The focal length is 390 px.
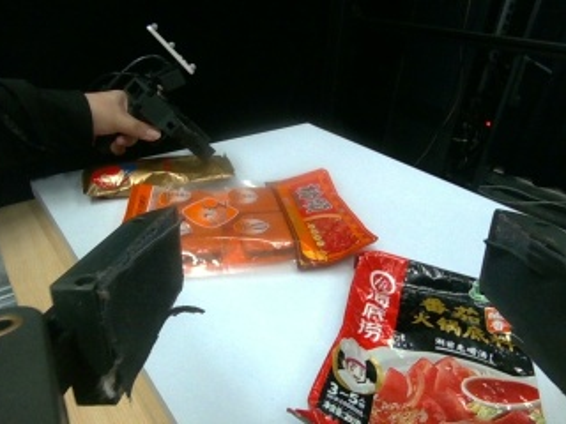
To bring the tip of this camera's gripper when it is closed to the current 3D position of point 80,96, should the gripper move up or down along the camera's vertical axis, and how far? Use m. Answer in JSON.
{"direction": "up", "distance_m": 0.142}

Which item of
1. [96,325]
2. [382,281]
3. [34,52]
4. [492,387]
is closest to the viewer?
[96,325]

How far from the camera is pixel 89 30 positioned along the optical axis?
984 millimetres

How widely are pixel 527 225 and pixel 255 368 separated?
0.797ft

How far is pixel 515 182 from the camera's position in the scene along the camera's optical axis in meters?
2.085

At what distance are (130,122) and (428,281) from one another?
397mm

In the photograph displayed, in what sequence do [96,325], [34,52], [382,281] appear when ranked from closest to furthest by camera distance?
1. [96,325]
2. [382,281]
3. [34,52]

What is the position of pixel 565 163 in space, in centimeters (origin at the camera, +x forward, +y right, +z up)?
(192.6, 145.3, 25.0)

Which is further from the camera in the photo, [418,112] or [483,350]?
[418,112]

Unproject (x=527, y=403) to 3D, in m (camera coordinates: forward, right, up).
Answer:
(0.244, 0.160, -0.125)

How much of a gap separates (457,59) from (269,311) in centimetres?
139.7

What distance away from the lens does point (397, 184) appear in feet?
1.866

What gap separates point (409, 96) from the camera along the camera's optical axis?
1.545m

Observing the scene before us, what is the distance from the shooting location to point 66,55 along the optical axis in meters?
0.975

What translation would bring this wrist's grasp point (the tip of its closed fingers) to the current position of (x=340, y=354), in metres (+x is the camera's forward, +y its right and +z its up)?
(0.152, 0.028, -0.092)

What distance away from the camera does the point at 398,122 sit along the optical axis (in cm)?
162.1

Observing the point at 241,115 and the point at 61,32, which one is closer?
the point at 61,32

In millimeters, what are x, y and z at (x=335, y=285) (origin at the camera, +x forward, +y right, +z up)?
(369, 50, -71)

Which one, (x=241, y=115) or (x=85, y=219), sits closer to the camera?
(x=85, y=219)

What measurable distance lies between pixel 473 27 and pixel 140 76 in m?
1.186

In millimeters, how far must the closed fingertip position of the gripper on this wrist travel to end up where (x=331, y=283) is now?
269

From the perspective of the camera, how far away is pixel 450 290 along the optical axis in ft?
1.122

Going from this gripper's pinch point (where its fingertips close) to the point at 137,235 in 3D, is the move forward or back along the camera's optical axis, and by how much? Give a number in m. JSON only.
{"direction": "back", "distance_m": 0.033}

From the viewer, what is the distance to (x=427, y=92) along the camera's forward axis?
1506 millimetres

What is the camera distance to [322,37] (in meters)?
1.556

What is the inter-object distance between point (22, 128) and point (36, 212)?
12.4 cm

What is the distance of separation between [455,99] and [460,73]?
100 millimetres
